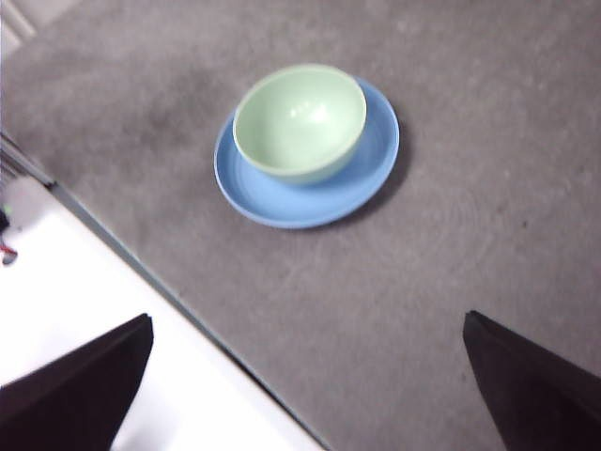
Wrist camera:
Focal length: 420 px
What horizontal-and-vertical displacement aligns the gripper with the green bowl located at column 299, row 121? I need it in inches.
=> left by 0.4 in, up by 0.3 in
How far in front of the end effector tip, along its axis, is the blue plate located at column 272, row 202? I need it in inches.
=> roughly 12.4 in
Suppose you drive the end effector forward by 25 in. Would you still come up short of the green bowl located at column 299, row 121? True or false?
=> false
Does the end effector need a leftward or rightward shift to align with the blue plate located at column 272, row 202?
=> left
